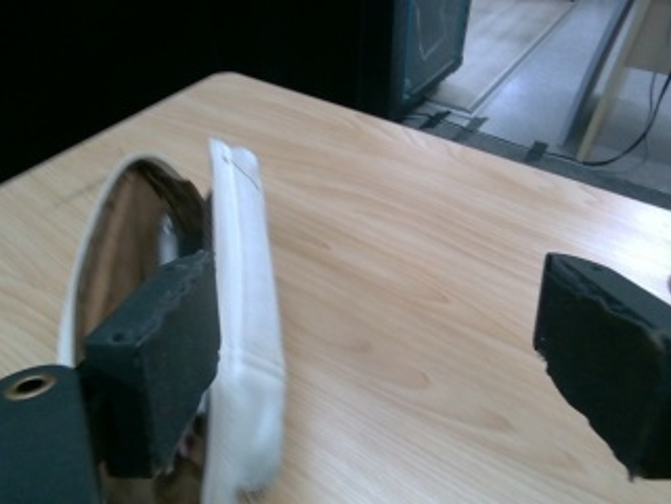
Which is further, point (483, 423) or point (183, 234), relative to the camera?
point (183, 234)

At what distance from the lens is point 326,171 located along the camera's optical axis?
42.2cm

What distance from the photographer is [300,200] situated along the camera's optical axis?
39.3cm

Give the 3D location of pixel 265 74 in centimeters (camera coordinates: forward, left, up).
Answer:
(141.1, 21.7, 54.9)

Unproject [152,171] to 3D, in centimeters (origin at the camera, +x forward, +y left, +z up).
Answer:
(28.1, 11.3, 5.0)

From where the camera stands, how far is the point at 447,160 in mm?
426

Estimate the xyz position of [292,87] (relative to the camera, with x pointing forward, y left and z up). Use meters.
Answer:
(1.421, 0.134, 0.514)

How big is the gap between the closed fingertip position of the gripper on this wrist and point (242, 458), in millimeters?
86

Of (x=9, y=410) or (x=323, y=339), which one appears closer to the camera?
(x=9, y=410)

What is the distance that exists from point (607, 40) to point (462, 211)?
54.27 inches

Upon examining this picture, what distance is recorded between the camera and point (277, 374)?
0.564 ft

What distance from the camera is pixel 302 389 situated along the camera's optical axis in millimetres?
270

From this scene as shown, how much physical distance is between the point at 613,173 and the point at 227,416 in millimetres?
1603

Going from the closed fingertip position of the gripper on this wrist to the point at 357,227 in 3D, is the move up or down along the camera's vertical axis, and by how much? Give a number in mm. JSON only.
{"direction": "up", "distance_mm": 26}

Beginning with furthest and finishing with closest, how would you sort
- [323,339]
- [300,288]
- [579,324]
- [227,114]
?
[227,114], [300,288], [323,339], [579,324]

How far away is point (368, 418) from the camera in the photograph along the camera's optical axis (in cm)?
25.6

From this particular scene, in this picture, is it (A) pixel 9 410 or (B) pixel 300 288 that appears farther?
(B) pixel 300 288

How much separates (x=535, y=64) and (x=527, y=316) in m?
2.081

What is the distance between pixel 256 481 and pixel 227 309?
6.0cm

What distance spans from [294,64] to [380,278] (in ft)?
3.972

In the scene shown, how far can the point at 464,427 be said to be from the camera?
25.0 centimetres

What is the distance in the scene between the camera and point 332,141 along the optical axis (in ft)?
1.496

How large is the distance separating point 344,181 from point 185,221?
0.503 ft

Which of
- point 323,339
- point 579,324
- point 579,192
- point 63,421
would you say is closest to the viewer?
point 63,421

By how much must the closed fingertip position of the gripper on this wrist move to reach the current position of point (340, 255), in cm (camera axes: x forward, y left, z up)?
(23.3, 0.6, 0.4)

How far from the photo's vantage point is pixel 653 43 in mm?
1185

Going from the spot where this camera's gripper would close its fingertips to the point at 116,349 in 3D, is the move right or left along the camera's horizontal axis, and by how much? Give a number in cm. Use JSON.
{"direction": "left", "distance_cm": 4.1}
